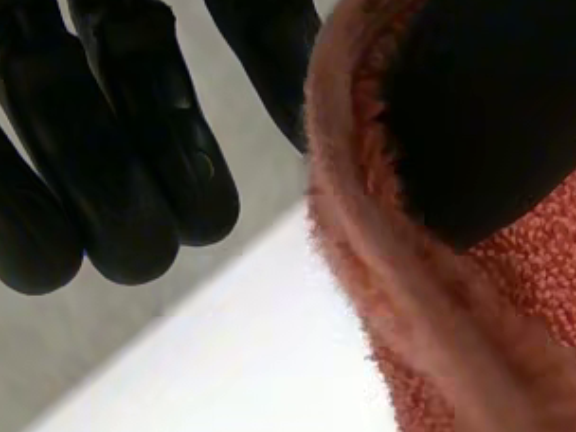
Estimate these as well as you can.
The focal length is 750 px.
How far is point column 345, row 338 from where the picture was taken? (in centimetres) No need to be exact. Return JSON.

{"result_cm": 45}

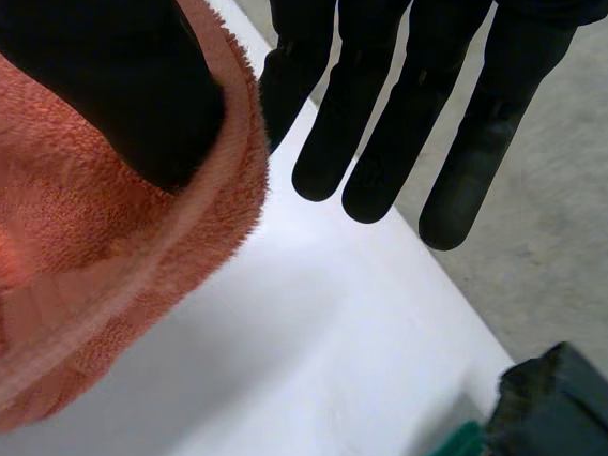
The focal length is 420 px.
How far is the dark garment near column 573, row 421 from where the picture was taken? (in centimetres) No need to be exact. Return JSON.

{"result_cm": 23}

